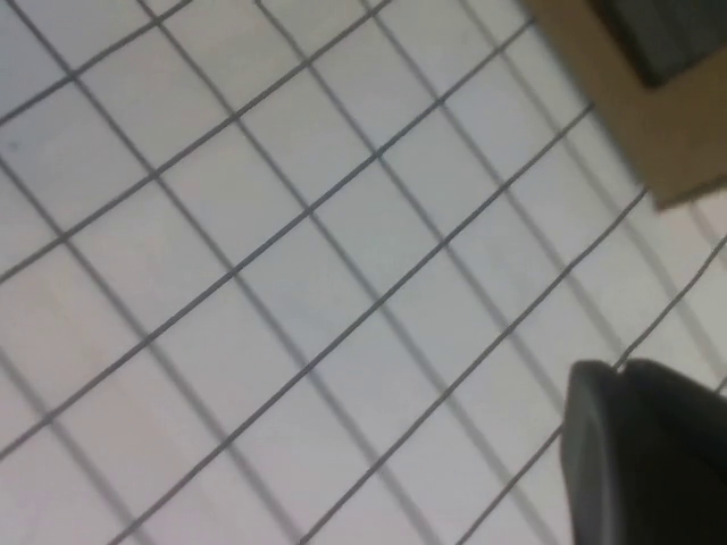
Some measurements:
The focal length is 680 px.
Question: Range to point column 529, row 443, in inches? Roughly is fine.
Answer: 12 inches

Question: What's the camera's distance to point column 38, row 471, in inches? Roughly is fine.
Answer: 10 inches

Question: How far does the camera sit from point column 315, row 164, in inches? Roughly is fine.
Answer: 12 inches

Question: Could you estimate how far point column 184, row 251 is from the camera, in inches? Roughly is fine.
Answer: 11 inches

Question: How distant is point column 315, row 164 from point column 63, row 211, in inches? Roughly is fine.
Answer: 4 inches

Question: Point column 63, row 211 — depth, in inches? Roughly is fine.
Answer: 10 inches

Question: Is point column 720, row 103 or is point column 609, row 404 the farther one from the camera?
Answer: Point column 720, row 103

